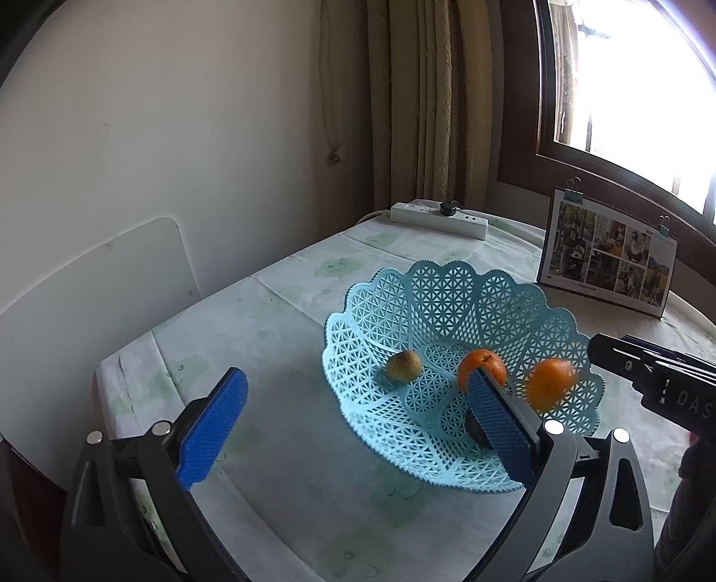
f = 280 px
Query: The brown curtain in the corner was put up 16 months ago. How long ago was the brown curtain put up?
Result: The brown curtain was put up 16 months ago.
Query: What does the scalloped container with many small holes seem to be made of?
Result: It seems to be made of plastic.
Query: How far back from the lens is the light-blue lattice basket at x=448, y=291? Measure in cm.
Result: 26.4 centimeters.
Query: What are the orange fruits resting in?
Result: a light-blue basket
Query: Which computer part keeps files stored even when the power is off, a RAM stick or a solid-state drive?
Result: a solid-state drive
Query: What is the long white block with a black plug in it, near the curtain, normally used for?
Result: powering electrical devices
